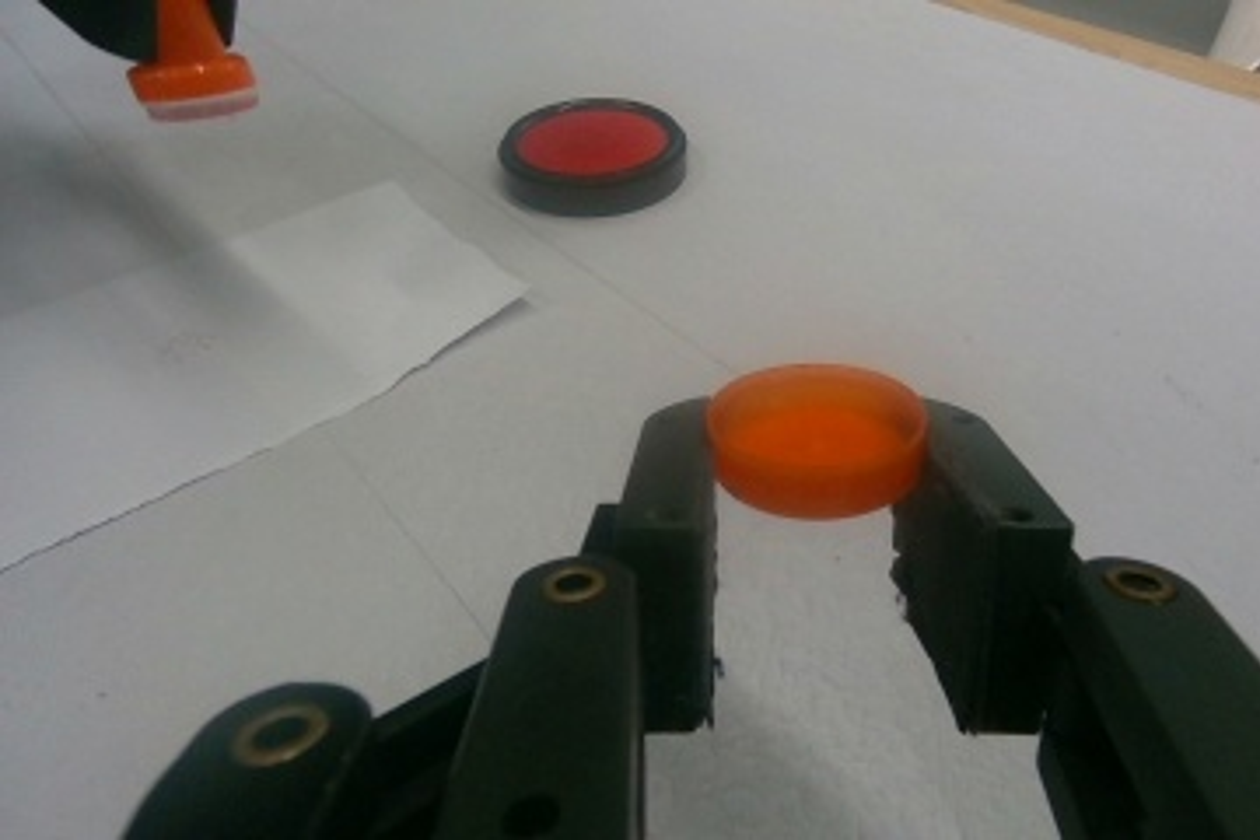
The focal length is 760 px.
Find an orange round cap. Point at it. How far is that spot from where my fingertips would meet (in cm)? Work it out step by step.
Where the fingertips would meet: at (800, 463), depth ≈ 11.2 cm
Orange round cap: at (817, 428), depth ≈ 10.0 cm
Ahead = object depth - fingertip depth = 10.0 - 11.2 = -1.2 cm
Right of the fingertips ≈ 0.1 cm
Down from the fingertips ≈ -0.5 cm
Straight-line distance = √(ahead² + right² + down²) = √((-1.2)² + 0.1² + (-0.5)²) = 1.3 cm
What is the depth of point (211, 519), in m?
0.174
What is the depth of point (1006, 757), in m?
0.139
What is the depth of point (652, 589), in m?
0.073
